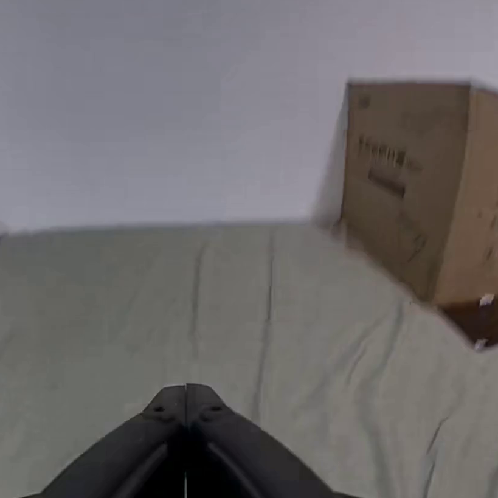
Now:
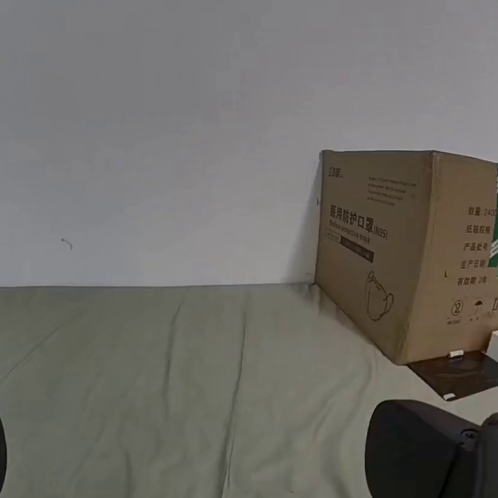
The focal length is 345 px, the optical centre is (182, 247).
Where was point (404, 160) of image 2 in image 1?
[438, 92]
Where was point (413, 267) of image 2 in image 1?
[447, 205]
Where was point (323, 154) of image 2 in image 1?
[350, 84]
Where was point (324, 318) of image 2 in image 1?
[353, 255]
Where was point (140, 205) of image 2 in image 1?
[159, 140]
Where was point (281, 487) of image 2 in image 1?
[315, 434]
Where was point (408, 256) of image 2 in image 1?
[442, 193]
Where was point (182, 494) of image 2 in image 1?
hidden
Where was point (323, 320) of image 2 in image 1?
[352, 257]
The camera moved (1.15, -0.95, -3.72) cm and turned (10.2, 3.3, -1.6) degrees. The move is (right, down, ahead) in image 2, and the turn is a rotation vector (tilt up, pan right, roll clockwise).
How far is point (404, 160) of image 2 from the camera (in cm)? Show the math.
In image 1: (438, 92)
Lens distortion: too large to triangulate
Estimated depth: about 69.0 cm
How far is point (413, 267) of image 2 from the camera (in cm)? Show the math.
In image 1: (447, 205)
Lens distortion: too large to triangulate
Estimated depth: about 67.4 cm
